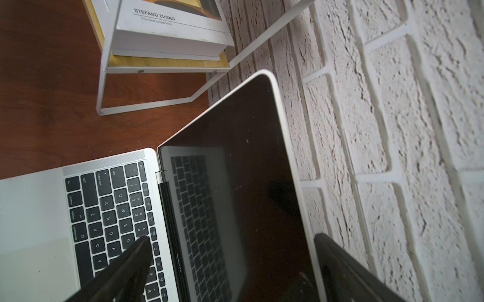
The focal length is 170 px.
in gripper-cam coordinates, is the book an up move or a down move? up
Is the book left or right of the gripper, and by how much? left 3.3 inches
